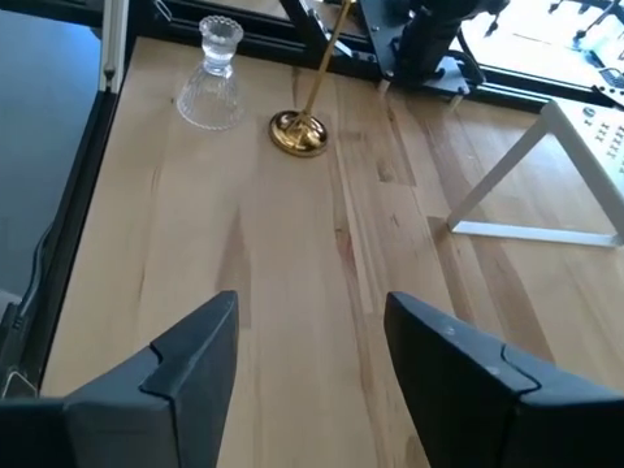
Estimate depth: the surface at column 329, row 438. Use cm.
The surface at column 329, row 438 sits about 29 cm away.
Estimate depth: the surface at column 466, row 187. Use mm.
490 mm from the camera.
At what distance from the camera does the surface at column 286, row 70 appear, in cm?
Approximately 52 cm.
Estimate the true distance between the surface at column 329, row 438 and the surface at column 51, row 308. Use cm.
~21 cm
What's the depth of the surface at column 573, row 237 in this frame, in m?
About 0.49 m from the camera.
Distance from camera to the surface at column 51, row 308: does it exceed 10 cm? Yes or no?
yes
